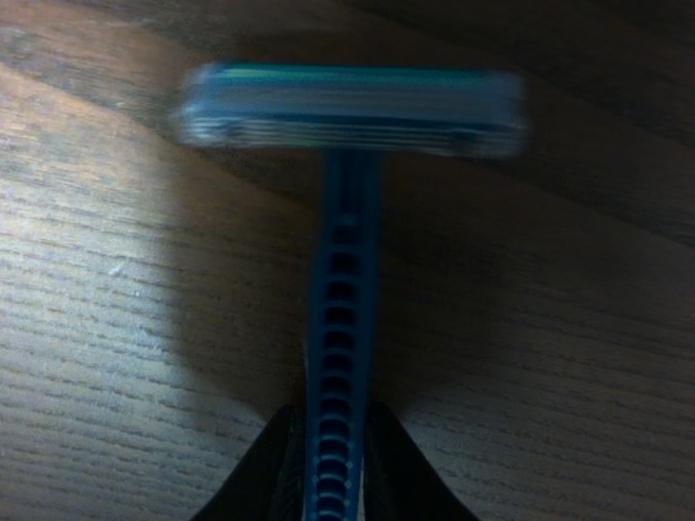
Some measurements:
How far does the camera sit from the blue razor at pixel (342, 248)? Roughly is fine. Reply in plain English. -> In camera coordinates, the blue razor at pixel (342, 248) has a depth of 82 millimetres.
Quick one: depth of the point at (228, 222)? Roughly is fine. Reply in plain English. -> Judging by eye, the point at (228, 222) is 84 millimetres from the camera.
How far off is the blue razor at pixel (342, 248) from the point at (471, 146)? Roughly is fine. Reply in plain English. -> The point at (471, 146) and the blue razor at pixel (342, 248) are 28 millimetres apart.
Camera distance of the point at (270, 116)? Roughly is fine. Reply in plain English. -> From where the picture was taken, the point at (270, 116) is about 73 millimetres away.
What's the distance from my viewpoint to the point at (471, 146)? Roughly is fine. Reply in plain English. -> From where the picture was taken, the point at (471, 146) is about 81 millimetres away.
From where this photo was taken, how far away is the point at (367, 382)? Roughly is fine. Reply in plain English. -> In this image, the depth of the point at (367, 382) is roughly 89 millimetres.
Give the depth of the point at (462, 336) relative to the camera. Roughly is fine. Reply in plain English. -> The z-distance from the camera to the point at (462, 336) is 92 millimetres.
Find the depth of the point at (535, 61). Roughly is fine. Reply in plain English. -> The point at (535, 61) has a depth from the camera of 78 millimetres.
